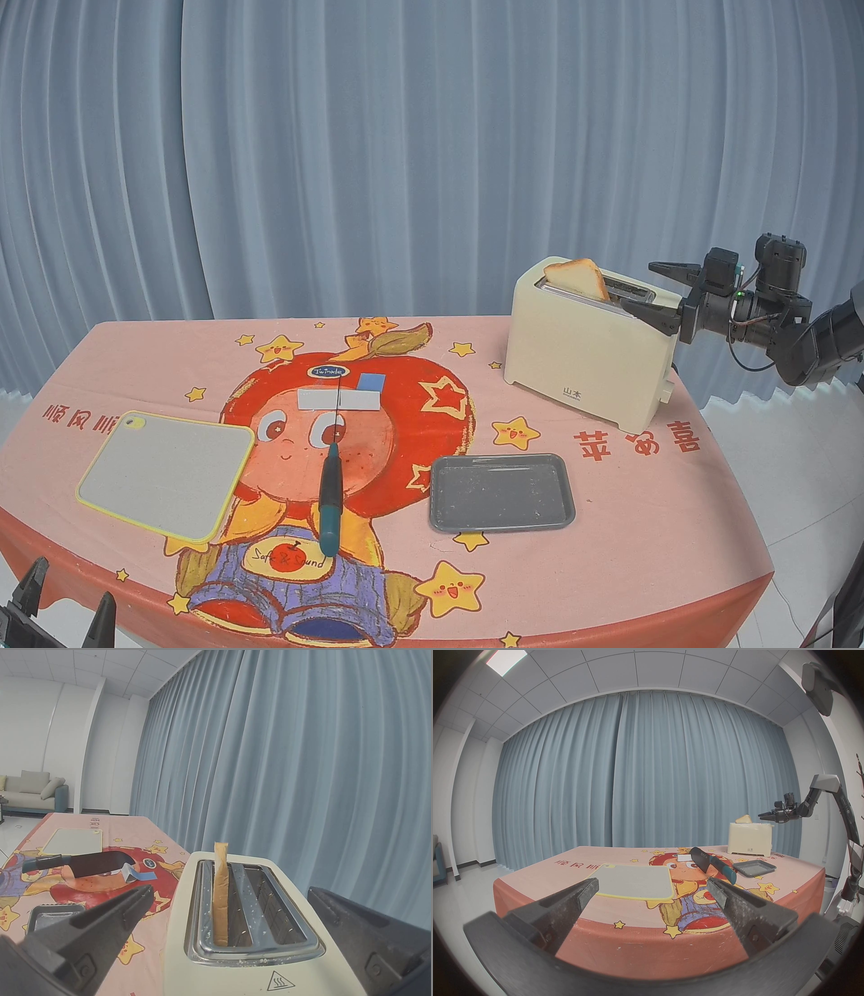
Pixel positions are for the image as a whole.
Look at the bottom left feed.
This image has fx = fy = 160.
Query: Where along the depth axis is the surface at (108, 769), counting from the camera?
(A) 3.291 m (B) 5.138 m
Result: A
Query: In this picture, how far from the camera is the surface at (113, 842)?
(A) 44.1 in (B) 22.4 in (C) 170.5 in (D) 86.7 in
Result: B
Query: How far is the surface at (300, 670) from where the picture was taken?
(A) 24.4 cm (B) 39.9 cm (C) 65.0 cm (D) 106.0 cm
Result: C
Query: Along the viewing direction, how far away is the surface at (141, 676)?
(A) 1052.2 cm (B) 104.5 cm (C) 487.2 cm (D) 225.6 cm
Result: D
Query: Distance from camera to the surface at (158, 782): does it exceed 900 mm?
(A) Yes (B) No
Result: A
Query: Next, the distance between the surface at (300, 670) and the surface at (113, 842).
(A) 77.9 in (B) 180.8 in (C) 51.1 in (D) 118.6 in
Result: C
